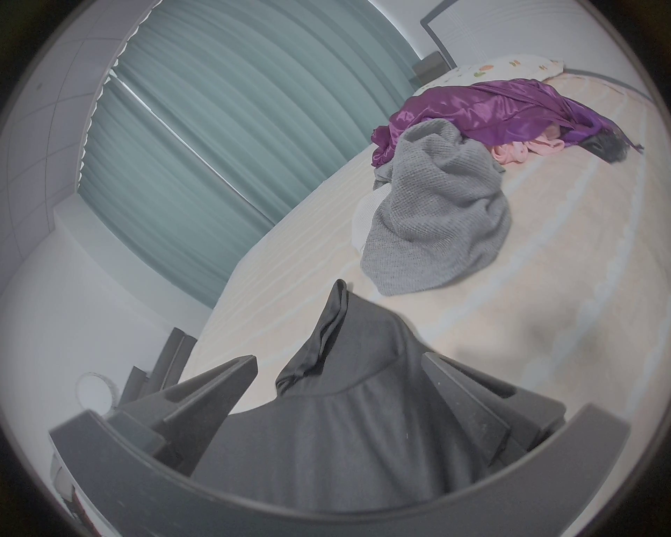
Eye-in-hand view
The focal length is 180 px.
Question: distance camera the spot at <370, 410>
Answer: about 12.9 cm

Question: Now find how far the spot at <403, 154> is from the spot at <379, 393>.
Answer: about 22.0 cm

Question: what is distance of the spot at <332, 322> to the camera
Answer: about 21.7 cm

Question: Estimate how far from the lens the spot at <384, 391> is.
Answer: about 13.4 cm

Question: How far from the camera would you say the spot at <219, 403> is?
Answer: about 5.6 cm

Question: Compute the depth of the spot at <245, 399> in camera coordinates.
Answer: about 23.8 cm

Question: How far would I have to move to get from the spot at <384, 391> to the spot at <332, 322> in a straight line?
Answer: about 10.2 cm

